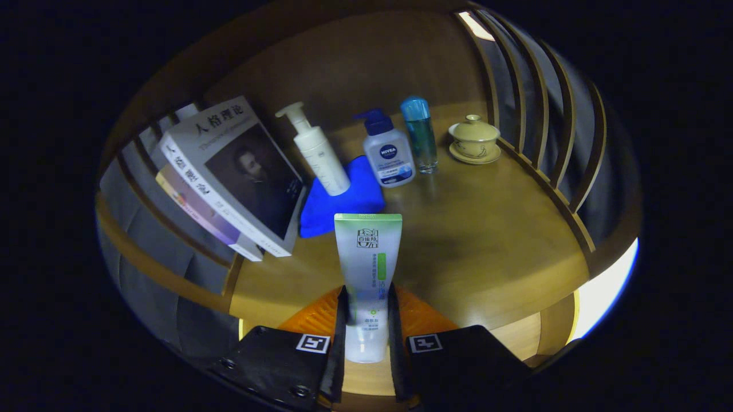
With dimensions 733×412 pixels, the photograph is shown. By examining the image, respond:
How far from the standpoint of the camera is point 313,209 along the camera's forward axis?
0.909 feet

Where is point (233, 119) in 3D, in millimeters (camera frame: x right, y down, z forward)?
(-195, -154, 178)

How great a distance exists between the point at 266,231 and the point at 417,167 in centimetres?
24.5

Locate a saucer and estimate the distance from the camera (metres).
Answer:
(475,160), 0.247 metres

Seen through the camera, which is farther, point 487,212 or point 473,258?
point 487,212

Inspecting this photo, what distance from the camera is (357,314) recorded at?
120mm

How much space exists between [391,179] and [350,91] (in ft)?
0.611

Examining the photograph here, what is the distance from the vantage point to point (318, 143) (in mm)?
236

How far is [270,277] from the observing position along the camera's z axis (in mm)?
243

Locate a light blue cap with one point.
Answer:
[416, 109]

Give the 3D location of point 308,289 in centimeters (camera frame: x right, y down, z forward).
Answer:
(-7.9, 11.1, 21.3)

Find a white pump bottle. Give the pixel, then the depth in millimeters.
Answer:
(316, 150), 239 millimeters

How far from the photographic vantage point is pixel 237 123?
18.7 cm

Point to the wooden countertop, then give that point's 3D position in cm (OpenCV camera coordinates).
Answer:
(487, 252), at (12.5, 4.8, 17.1)

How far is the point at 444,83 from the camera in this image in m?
0.223

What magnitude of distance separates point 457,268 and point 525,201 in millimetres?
147

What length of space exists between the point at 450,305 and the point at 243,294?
0.310 m

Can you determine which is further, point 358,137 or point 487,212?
point 358,137

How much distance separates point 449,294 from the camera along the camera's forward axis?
158mm

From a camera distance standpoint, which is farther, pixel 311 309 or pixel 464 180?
pixel 464 180

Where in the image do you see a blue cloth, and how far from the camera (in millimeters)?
(343, 203), 267 millimeters

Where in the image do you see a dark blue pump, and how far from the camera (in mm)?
[377, 123], 203 mm

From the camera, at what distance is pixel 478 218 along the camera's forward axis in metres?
0.203
